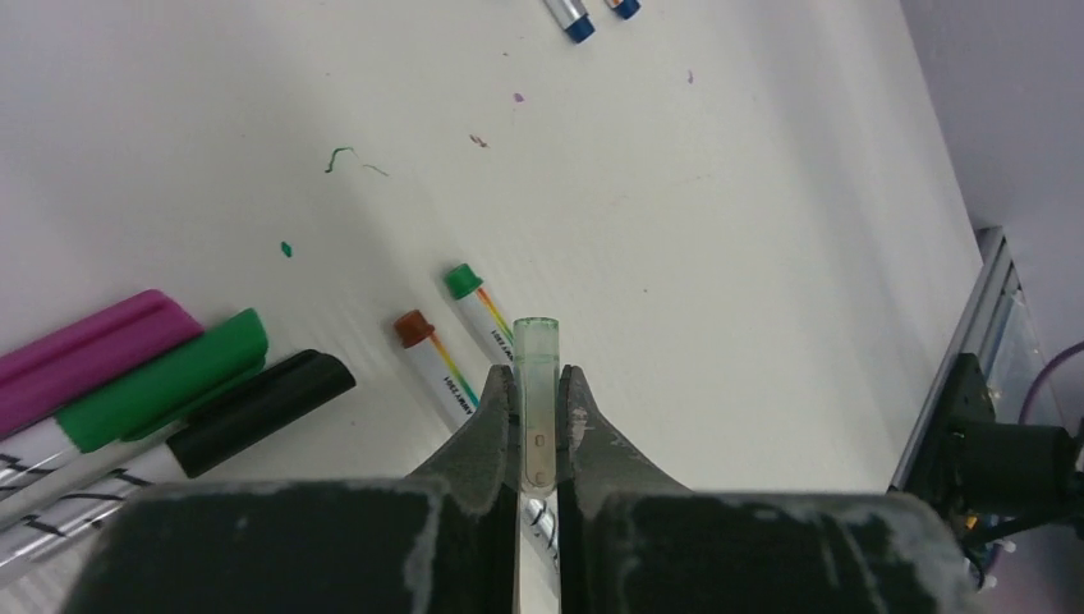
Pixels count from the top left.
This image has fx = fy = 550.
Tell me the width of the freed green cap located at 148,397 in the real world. 1.4 cm
